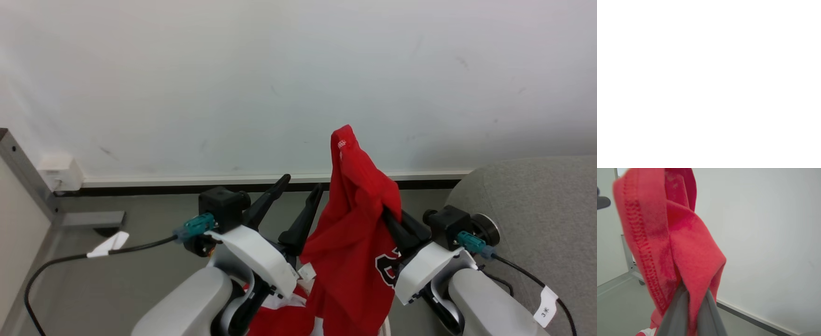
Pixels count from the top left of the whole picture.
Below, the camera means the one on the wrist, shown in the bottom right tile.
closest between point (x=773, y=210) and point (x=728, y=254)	Point (x=773, y=210)
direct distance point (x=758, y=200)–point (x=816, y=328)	65.3 cm
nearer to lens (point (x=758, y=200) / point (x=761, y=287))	Point (x=758, y=200)
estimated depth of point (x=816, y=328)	53.6 cm
